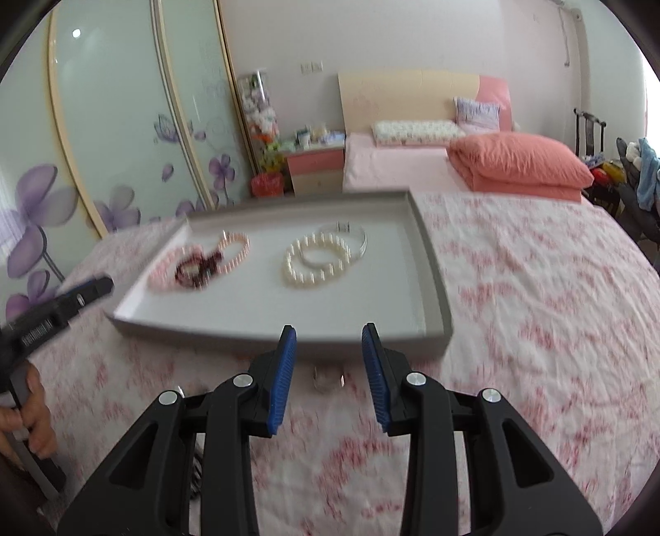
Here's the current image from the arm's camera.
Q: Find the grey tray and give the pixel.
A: (428,264)
